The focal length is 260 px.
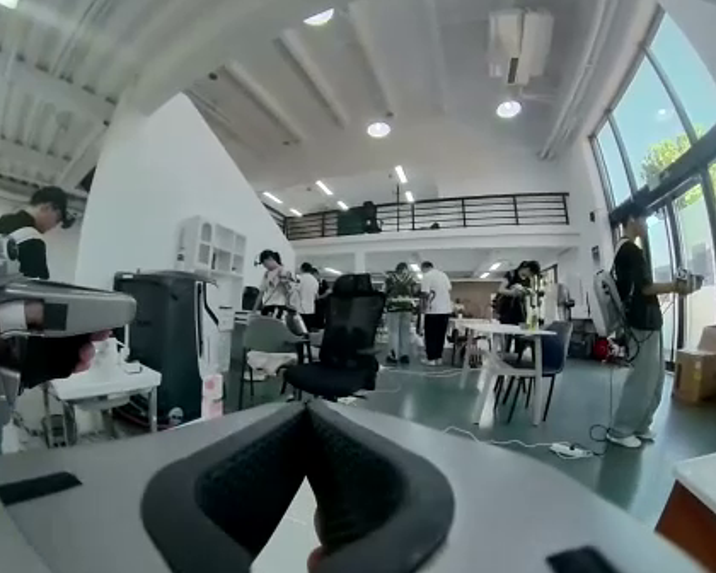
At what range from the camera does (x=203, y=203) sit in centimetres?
281.2

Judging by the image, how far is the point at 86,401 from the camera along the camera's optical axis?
64.5 centimetres

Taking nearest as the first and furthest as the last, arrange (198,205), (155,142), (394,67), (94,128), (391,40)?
(94,128) < (155,142) < (198,205) < (391,40) < (394,67)

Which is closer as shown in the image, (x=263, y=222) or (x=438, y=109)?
(x=263, y=222)

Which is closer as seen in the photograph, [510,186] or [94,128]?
[94,128]

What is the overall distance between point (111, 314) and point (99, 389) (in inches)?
42.81

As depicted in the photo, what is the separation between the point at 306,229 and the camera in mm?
7184

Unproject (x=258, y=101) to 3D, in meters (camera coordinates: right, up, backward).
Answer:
(-2.177, 4.344, -4.837)

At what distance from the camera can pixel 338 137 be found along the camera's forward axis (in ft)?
21.674

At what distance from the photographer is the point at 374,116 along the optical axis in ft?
20.102

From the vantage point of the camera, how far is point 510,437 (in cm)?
161.0

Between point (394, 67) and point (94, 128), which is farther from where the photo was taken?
point (394, 67)

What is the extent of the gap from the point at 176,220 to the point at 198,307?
1.550 meters

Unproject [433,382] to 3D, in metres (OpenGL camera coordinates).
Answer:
(0.929, -1.151, -3.024)

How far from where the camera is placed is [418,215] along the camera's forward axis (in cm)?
651.6

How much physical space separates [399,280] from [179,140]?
11.953 feet

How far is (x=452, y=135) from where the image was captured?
583.0cm

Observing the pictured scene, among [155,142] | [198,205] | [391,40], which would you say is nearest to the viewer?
[155,142]

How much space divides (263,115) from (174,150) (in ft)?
13.587

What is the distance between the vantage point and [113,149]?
124.7 cm

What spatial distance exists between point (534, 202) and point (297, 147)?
6.468m

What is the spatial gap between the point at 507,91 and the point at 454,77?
1.266 metres

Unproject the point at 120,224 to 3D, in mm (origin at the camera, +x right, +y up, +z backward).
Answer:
(-1779, 466, -1401)
